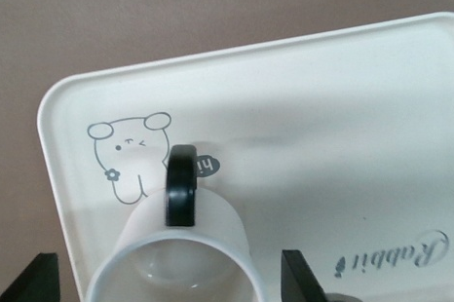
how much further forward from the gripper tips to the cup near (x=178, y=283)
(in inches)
~4.3 inches.
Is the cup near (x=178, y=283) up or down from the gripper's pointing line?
Down.
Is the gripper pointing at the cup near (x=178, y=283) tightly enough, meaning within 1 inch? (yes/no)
No.
